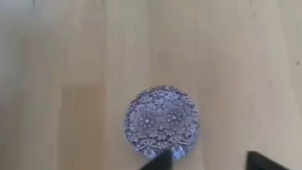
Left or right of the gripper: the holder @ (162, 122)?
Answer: left
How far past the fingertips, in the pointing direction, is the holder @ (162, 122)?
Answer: roughly 117 mm
